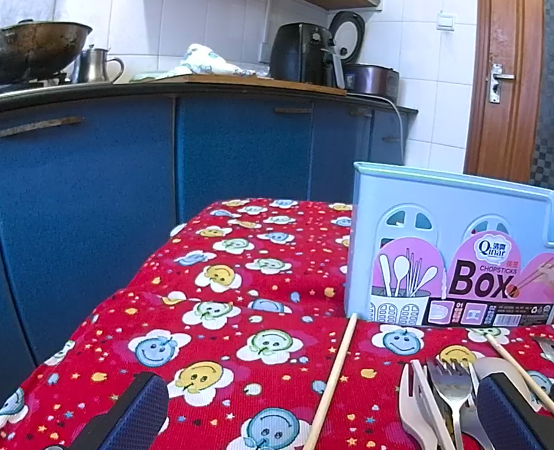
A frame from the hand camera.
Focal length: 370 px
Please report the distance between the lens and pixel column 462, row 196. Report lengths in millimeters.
226 mm from the camera.
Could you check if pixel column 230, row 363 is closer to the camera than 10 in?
yes
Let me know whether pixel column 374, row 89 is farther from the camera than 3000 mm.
no
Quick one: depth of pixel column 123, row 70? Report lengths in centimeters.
98.1 cm, roughly.
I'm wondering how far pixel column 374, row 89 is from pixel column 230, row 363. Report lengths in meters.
It's about 1.495 m.
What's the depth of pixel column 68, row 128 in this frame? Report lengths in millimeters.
Roughly 547 mm from the viewpoint.
